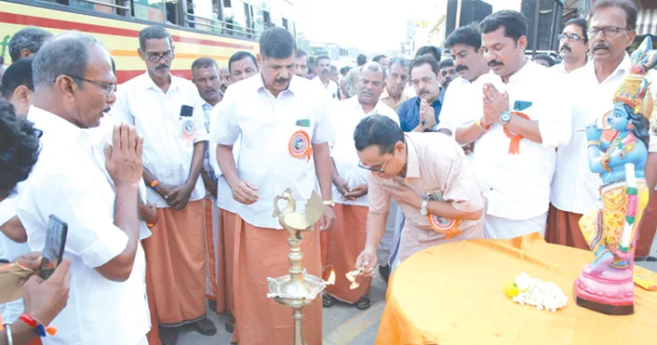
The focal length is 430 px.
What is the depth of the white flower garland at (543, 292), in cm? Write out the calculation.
Edge pixels: (513, 283), (567, 298)
Real span ≈ 21.2 cm
Span in the image = √((567 - 513)² + (298 - 283)²) = 56 px
Depth = focal length · real span / span in the image = 430 · 21.2 / 56 = 162.8 cm
